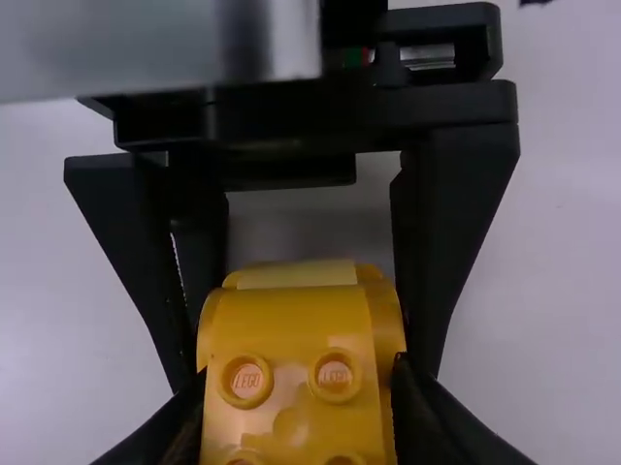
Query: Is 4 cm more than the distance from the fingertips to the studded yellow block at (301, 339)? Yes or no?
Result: Yes
